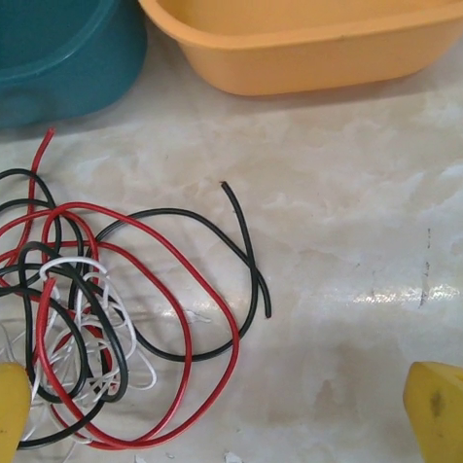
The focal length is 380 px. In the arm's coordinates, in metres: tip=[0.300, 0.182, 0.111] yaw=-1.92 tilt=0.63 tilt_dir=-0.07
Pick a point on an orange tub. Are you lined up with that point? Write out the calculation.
Orange tub: at (252, 48)
Spot straight below the gripper: (255, 337)
Offset right in the picture ≈ 0.007 m
Offset up in the picture ≈ 0.113 m
Picture right, in the arm's axes = (cos(yaw), sin(yaw)) = (cos(-1.92), sin(-1.92)) = (-0.342, -0.940)
Picture up, in the arm's axes = (-sin(yaw), cos(yaw)) = (0.940, -0.342)
Move = offset right * picture right + offset up * picture up = 0.007 * (-0.342, -0.940) + 0.113 * (0.940, -0.342) = (0.104, -0.045) m
Goal = tip + move = (0.300, 0.182) + (0.104, -0.045) = (0.404, 0.137) m
Distance to move = sqrt(0.104^2 + (-0.045)^2) = 0.113 m
Lined up (within 0.02 m)? 0.113 >= 0.02, so no
